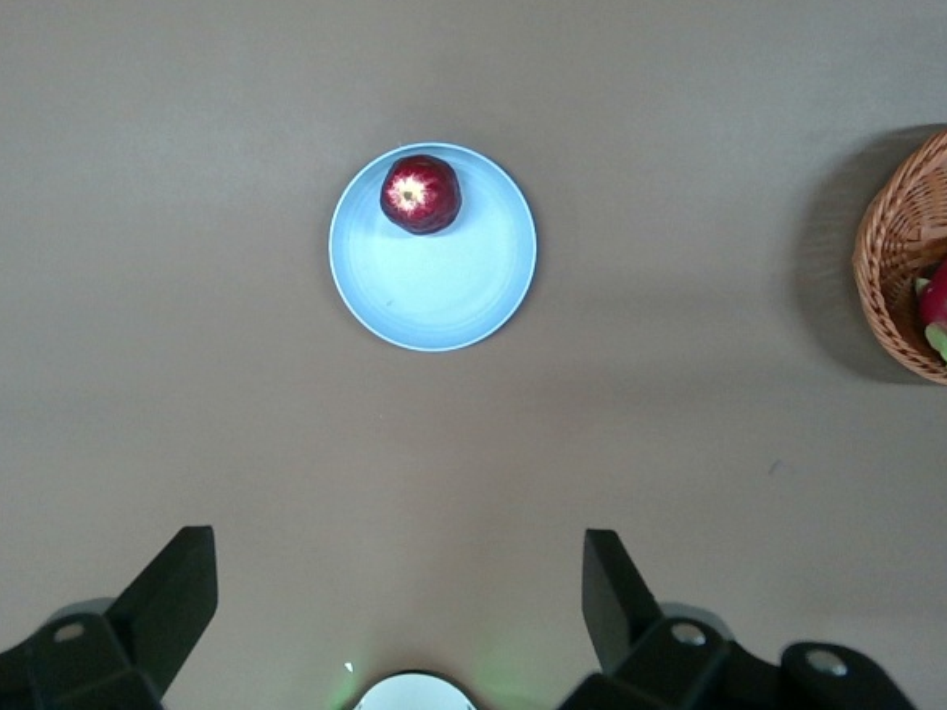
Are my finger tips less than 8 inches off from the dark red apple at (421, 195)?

no

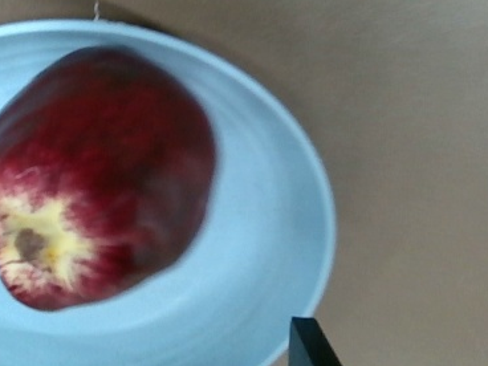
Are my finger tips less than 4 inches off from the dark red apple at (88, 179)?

yes

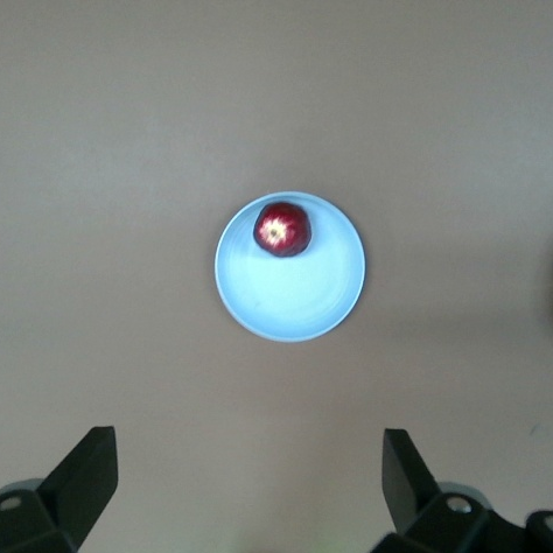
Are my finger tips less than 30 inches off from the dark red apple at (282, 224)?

yes

